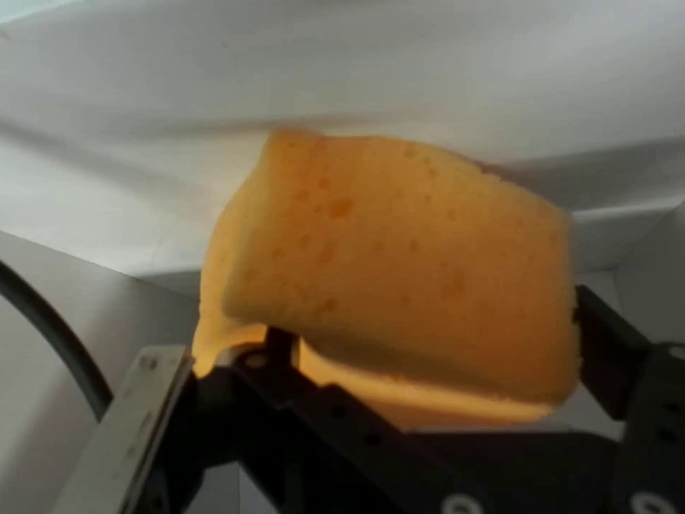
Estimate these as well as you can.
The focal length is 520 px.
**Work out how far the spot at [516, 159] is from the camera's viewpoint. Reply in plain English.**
Close to 16.0 cm.

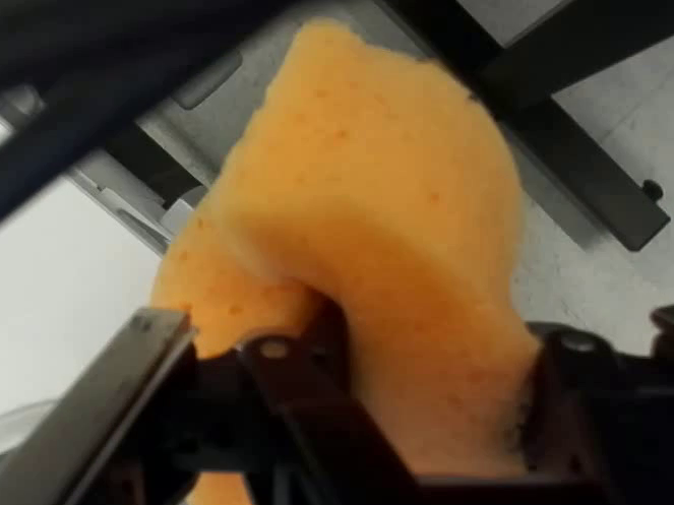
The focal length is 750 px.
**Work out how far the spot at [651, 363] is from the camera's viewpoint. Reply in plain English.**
Close to 12.6 cm.

